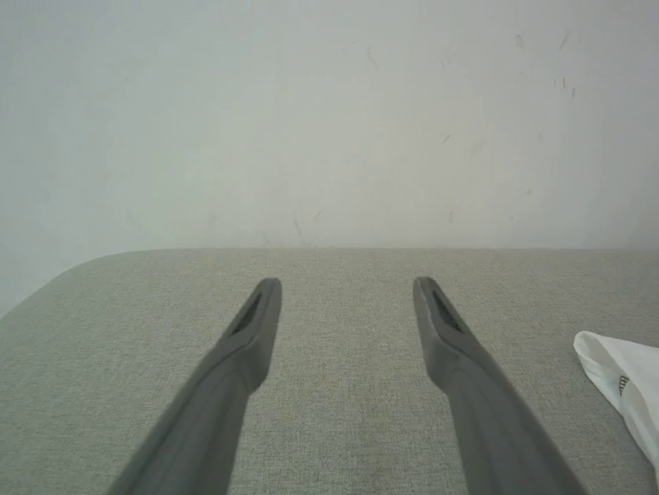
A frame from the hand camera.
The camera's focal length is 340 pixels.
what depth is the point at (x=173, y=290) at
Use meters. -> 0.372 meters.
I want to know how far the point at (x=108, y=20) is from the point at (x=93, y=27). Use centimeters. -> 2.4 centimeters.
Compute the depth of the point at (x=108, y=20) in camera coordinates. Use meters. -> 0.451 meters.
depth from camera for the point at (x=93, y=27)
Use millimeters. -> 456 millimeters.
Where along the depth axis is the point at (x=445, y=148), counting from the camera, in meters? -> 0.510 meters.
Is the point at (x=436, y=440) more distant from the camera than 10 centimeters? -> Yes.
